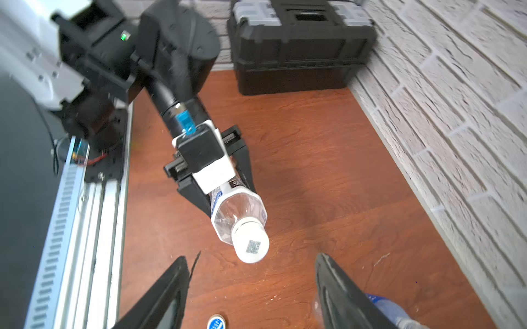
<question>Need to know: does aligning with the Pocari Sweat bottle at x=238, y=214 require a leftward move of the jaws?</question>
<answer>yep</answer>
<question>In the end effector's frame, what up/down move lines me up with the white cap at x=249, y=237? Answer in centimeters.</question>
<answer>3 down</answer>
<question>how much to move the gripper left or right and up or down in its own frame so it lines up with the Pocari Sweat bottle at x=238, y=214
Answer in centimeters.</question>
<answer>2 to the left, 3 down</answer>
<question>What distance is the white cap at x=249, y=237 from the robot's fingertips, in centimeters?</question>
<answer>6</answer>
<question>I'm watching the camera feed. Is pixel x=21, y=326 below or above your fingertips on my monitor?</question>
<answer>below</answer>
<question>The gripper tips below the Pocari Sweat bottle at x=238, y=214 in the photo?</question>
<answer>yep</answer>
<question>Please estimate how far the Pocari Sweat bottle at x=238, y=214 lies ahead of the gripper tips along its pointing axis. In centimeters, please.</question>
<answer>7</answer>
